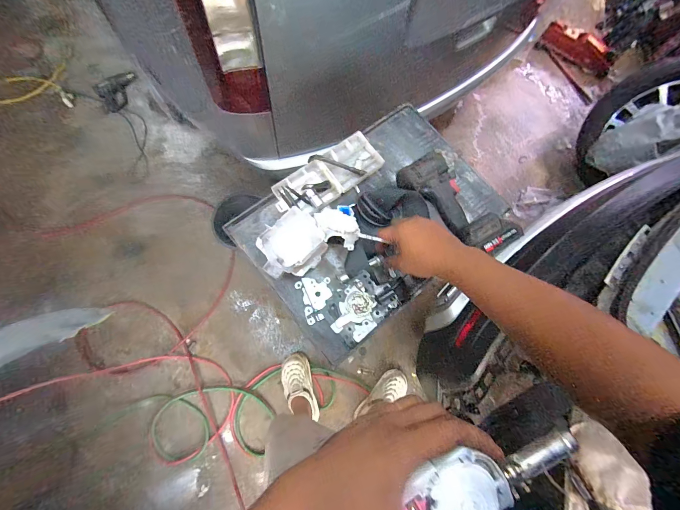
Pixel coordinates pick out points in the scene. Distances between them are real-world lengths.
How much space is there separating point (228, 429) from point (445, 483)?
4.111 ft

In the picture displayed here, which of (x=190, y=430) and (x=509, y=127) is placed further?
(x=509, y=127)

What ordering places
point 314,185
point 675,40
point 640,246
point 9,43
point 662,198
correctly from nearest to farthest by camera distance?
point 314,185 → point 640,246 → point 662,198 → point 675,40 → point 9,43

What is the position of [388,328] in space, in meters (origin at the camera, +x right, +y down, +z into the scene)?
(0.226, 0.339, 1.350)

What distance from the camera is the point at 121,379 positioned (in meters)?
1.221

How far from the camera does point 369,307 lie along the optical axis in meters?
0.448

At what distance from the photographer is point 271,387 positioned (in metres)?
1.274

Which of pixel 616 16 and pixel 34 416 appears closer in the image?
pixel 34 416

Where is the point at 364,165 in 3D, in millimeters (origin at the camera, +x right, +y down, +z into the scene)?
(51, -185, 603)

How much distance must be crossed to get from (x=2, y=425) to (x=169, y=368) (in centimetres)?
50.2

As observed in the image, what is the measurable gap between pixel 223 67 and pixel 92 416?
1.445m

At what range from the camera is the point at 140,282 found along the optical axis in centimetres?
147.7

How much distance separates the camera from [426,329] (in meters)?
1.210

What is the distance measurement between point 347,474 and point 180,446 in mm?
1308

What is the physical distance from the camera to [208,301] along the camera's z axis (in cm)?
142.6

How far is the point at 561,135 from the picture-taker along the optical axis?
5.464ft

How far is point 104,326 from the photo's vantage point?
1.317 m

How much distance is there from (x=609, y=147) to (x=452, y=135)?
713mm

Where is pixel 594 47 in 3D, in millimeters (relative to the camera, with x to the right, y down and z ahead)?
(1474, -1198, 1695)

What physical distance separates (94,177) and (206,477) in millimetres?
1676

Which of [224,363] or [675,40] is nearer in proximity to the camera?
[224,363]

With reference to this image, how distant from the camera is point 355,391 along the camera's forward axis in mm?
1265

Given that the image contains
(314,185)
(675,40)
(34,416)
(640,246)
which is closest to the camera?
(314,185)
